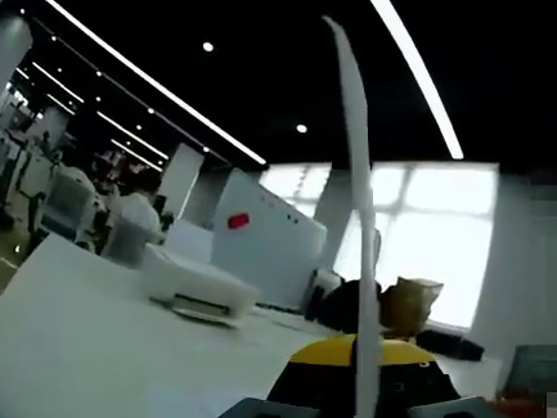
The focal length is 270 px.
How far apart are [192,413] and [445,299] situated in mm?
2636

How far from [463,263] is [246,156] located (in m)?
4.538

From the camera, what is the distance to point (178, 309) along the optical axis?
29.98 inches

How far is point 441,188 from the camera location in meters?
2.719

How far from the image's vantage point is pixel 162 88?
3624mm

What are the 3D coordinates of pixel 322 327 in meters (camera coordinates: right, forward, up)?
(0.217, 1.408, -0.662)

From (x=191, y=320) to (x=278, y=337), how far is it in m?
0.354

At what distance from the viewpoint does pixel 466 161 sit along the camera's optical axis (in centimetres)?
260.4

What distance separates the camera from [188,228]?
3.756 feet

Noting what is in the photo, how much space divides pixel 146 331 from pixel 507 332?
2635 millimetres

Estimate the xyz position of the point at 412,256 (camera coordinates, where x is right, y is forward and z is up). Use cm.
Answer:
(142.8, 265.0, -52.6)

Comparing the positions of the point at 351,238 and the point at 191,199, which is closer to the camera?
the point at 351,238

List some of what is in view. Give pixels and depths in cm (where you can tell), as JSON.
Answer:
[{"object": "printer", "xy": [197, 287], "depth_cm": 86.9}, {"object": "white table", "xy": [76, 351]}]

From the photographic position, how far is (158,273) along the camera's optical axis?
0.769m

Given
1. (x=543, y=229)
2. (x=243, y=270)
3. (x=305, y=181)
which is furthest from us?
(x=305, y=181)

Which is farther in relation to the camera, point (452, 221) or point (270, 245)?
point (452, 221)

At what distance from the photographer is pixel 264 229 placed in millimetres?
1490

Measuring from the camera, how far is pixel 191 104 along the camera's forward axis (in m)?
3.980
